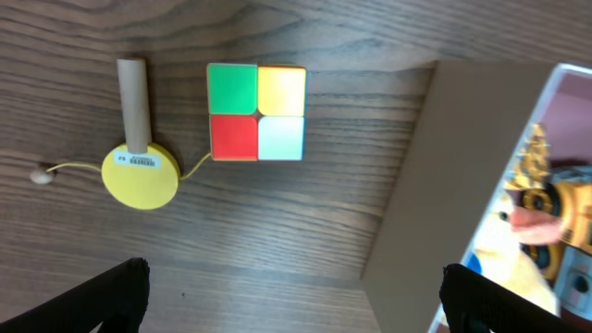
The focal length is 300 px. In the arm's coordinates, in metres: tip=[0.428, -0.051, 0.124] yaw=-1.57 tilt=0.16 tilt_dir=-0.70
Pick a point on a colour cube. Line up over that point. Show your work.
Colour cube: pixel (255, 92)
Going straight down, the gripper lands at: (276, 156)
Offset right in the picture ≈ -0.012 m
Offset up in the picture ≈ 0.049 m
Picture right, in the arm's axes = (cos(yaw), sin(yaw)) = (cos(-1.57), sin(-1.57)) = (0.001, -1.000)
Picture up, in the arm's axes = (-sin(yaw), cos(yaw)) = (1.000, 0.001)
Move = offset right × picture right + offset up × picture up = -0.012 × (0.001, -1.000) + 0.049 × (1.000, 0.001) = (0.049, 0.012) m
Target = tip + move = (0.428, -0.051) + (0.049, 0.012) = (0.477, -0.039) m
Distance to move = √(0.049² + 0.012²) = 0.050 m
Lined up to begin with (within 0.02 m)? 0.050 ≥ 0.02, so no
